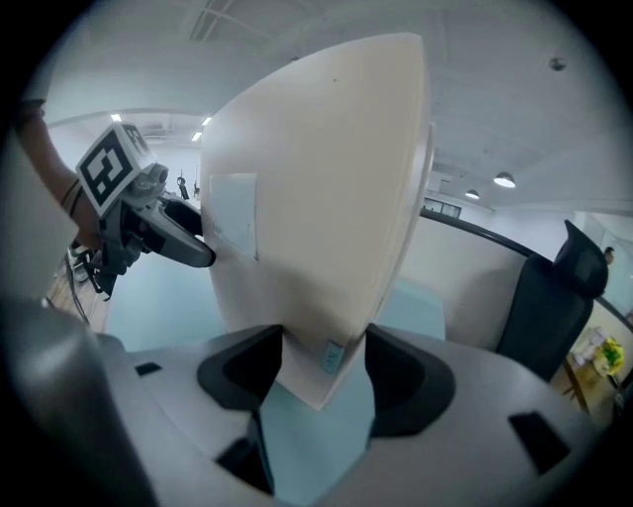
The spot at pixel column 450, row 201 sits 5.161 m from the camera.
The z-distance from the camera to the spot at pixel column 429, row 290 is 0.494 m.
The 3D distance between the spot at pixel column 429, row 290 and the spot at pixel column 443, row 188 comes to 6.839 m.
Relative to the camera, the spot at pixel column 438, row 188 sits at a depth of 4.598 m.
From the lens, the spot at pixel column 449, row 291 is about 0.447 m away.
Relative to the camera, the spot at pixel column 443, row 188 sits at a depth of 4.843 m.
